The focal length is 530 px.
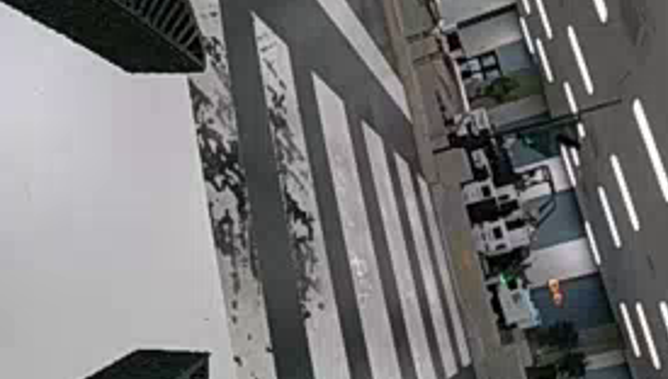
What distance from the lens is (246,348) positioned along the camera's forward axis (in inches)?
76.67

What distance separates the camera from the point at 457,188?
25.644ft

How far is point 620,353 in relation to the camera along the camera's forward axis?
12.888 m

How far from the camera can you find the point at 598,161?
9.204m

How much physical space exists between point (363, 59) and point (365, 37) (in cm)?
49.2

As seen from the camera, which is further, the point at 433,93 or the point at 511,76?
the point at 511,76

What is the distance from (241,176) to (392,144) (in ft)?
10.298

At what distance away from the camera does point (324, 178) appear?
3199 mm

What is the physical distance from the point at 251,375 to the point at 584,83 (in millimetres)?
8477

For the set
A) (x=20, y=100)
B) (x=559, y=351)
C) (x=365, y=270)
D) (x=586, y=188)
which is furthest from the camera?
(x=559, y=351)

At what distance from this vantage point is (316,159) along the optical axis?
3174 millimetres

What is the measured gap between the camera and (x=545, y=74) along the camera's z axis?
12.870 metres

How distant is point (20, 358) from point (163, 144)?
254mm

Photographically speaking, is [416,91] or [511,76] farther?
[511,76]

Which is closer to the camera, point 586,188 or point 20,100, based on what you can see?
point 20,100

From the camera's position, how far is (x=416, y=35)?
24.446ft

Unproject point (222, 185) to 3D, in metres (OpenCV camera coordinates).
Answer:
(-0.426, -0.012, 2.133)

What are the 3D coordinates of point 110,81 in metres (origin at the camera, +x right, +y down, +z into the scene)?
(-0.202, -0.098, 0.515)

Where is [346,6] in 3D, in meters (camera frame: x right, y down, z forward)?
(0.133, -1.753, 5.132)

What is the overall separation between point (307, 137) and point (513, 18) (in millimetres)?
12947

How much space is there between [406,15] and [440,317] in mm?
5101

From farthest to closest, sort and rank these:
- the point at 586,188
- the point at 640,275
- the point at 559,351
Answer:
1. the point at 559,351
2. the point at 586,188
3. the point at 640,275

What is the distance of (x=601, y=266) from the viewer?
42.566 ft
